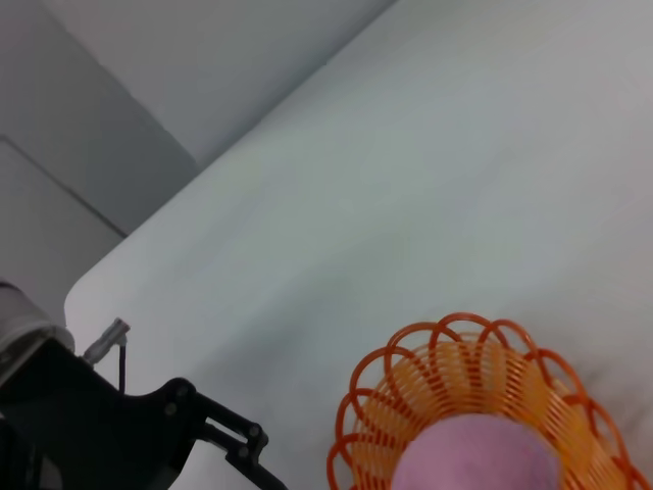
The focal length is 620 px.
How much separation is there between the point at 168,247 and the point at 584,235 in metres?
0.392

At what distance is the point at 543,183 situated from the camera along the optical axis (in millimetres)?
391

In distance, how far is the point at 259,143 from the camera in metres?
0.635

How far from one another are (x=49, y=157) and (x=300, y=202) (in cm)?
64.6

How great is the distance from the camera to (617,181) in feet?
1.185

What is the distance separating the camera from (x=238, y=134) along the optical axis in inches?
27.04

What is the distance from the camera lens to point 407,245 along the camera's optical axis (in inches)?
16.62

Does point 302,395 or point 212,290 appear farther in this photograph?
point 212,290

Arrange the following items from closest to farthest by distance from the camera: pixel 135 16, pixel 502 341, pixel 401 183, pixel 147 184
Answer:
pixel 502 341 < pixel 401 183 < pixel 135 16 < pixel 147 184

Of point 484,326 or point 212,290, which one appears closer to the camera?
point 484,326

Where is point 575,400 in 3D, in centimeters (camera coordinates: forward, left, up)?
(26.7, -10.4, -6.6)

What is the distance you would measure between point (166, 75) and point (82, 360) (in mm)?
398

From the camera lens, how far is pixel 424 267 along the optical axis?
0.401 metres

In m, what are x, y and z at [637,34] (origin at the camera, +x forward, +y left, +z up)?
(0.431, -0.210, 0.147)

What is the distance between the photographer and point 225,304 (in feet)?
1.617

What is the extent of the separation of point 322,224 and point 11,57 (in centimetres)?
63.6

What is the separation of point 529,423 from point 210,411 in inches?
5.82

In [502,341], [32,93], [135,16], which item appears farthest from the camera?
[32,93]

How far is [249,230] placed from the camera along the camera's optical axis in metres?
0.543

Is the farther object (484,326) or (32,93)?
(32,93)

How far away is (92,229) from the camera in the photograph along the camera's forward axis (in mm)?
1105

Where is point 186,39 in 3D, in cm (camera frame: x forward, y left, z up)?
(62.0, 14.7, 20.7)

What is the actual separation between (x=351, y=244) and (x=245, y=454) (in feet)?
0.674
